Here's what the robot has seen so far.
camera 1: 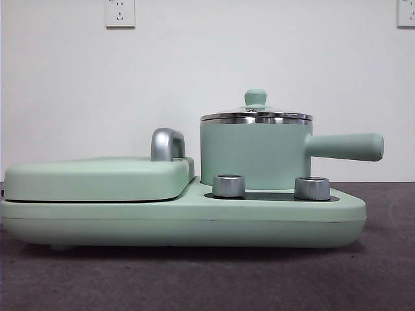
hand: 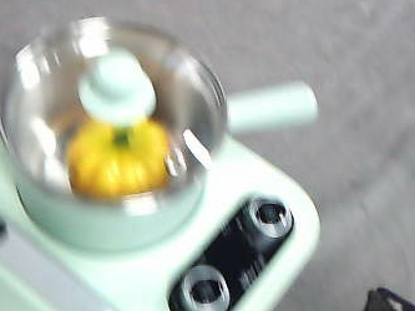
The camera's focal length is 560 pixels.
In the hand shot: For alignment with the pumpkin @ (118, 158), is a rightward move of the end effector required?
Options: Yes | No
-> No
